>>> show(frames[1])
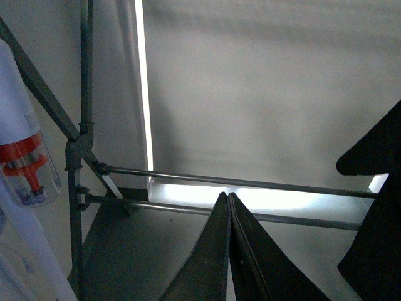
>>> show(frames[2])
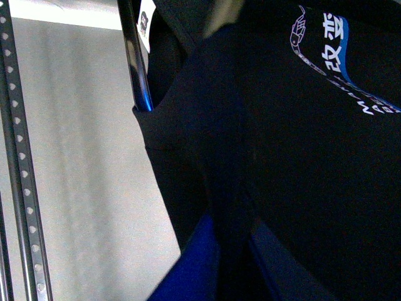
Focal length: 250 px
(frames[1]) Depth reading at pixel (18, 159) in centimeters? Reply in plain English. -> It's 48.1 centimetres away.
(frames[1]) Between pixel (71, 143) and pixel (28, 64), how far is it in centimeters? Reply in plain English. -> Best guess: 30.8 centimetres.
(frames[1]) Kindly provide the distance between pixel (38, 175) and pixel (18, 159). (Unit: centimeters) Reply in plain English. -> About 6.1 centimetres apart.
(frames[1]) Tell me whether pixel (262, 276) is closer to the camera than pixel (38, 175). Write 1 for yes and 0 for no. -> 1
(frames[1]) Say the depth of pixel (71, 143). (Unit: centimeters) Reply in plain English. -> It's 81.9 centimetres away.
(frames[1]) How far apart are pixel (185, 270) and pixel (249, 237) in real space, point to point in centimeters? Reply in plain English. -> 2.2 centimetres
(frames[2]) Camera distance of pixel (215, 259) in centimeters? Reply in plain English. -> Pixel (215, 259) sits about 6.6 centimetres away.
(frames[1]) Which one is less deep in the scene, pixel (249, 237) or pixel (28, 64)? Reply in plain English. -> Pixel (249, 237), by the look of it.
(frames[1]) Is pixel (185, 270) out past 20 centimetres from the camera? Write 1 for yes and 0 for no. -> 0
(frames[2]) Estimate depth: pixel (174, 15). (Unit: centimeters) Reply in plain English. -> That's 13.1 centimetres.
